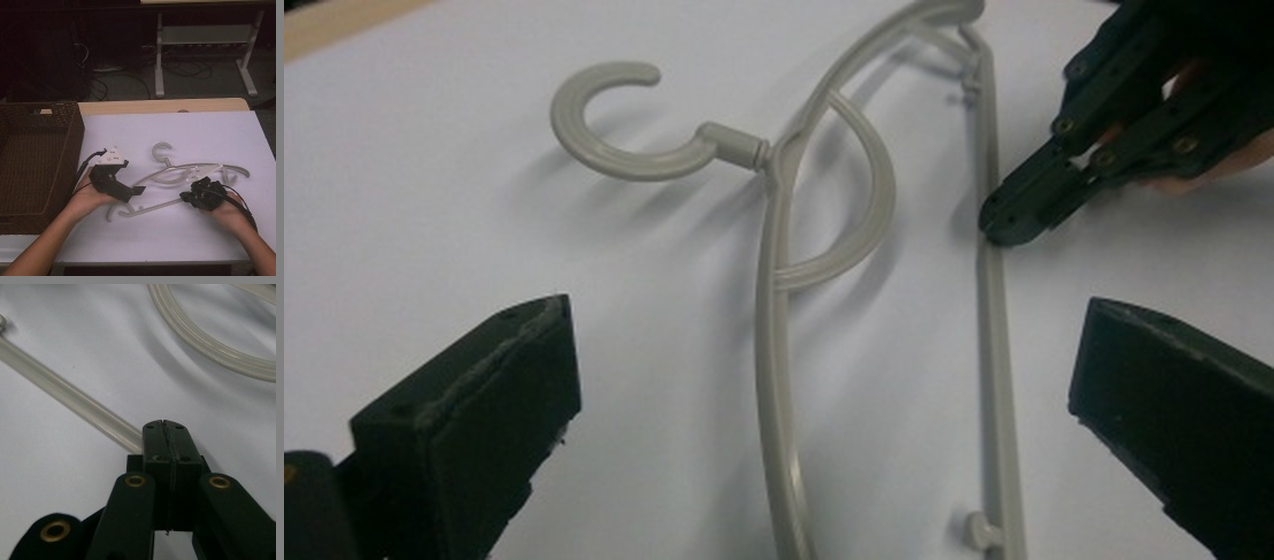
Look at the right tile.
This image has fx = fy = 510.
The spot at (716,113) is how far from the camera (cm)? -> 26.6
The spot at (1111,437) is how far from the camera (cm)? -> 8.4
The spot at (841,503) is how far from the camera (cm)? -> 15.4
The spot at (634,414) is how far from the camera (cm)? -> 16.6
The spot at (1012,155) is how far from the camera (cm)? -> 26.1
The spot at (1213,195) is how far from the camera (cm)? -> 25.2
